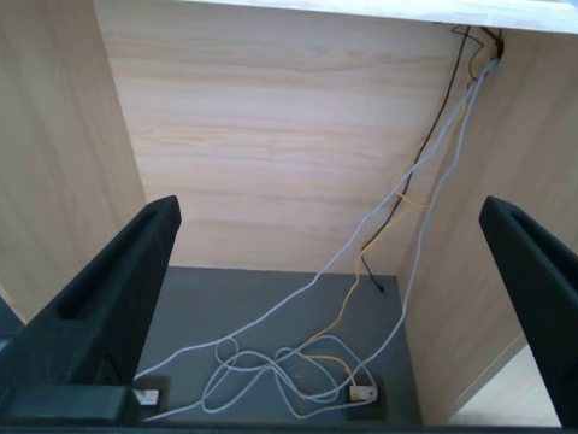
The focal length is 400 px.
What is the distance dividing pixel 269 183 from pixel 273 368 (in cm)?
48.3

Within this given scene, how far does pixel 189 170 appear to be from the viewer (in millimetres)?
1018

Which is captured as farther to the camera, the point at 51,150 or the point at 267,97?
the point at 267,97

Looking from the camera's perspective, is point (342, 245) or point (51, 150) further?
point (342, 245)

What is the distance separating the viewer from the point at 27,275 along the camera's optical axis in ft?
2.030

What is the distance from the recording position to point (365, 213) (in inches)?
43.51

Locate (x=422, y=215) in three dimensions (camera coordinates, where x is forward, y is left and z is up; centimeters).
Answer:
(108.7, -35.7, 0.2)

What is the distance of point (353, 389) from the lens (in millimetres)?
1041

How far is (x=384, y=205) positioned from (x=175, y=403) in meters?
0.727

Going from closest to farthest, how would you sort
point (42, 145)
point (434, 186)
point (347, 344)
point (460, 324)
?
point (42, 145)
point (460, 324)
point (434, 186)
point (347, 344)

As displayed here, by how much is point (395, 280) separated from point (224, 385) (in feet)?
1.934

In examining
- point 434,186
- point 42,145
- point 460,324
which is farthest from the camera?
point 434,186

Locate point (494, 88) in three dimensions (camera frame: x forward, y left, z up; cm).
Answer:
(76.3, -38.6, 24.0)

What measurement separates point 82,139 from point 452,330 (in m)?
0.837

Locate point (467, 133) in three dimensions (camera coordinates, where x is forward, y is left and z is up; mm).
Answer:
(857, -378, 175)

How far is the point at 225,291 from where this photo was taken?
122.3 centimetres

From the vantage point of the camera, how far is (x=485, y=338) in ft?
2.447

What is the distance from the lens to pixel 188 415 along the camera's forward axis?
3.289 ft

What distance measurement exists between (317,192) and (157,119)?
0.417 meters

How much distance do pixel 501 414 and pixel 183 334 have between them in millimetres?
796

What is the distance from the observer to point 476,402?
79.3 centimetres

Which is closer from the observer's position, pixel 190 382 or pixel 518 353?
pixel 518 353

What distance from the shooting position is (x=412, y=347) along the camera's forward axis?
1106mm
